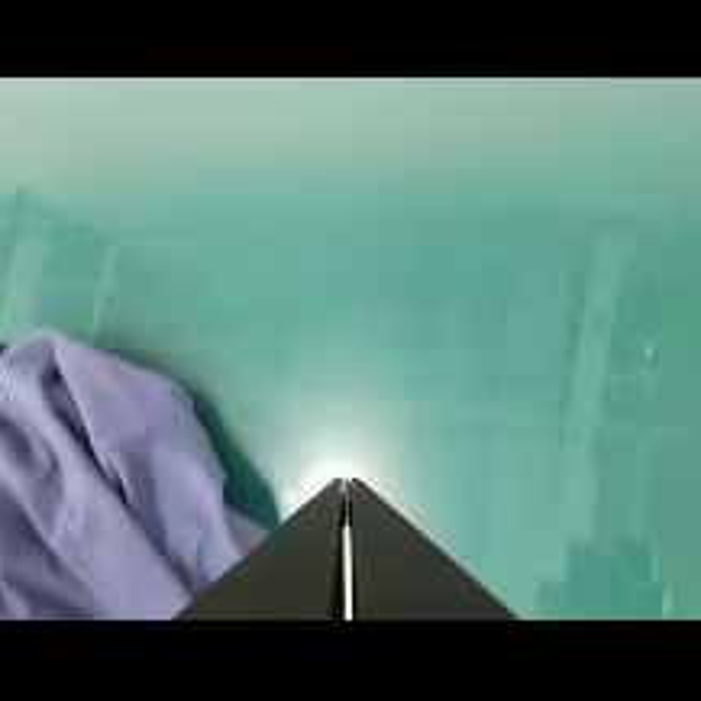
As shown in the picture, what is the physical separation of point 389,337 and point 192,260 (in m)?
0.185

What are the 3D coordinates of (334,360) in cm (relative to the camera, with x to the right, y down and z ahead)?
(-1.2, 0.7, 54.7)

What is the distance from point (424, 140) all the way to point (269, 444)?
10.07 inches

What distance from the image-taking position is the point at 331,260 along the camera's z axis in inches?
22.38

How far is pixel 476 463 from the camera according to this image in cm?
49.7

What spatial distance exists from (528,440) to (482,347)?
0.234 feet

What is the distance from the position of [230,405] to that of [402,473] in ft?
0.472

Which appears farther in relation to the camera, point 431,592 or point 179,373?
point 179,373

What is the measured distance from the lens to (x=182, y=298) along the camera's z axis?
60.1cm

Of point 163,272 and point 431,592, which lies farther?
point 163,272

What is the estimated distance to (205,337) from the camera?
58.5cm

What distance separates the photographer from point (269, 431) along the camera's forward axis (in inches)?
21.53

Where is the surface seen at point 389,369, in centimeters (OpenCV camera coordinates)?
(2.8, 1.4, 53.3)

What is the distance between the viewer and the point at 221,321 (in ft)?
1.919

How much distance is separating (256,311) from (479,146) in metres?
0.205

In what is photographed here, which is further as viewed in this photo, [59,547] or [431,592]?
[59,547]

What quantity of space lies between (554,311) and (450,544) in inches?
6.70

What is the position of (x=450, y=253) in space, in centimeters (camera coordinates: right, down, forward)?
(7.1, -6.9, 54.0)

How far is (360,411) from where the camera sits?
0.531 m

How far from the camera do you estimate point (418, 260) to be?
54.6 cm

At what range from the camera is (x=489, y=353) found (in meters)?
0.514
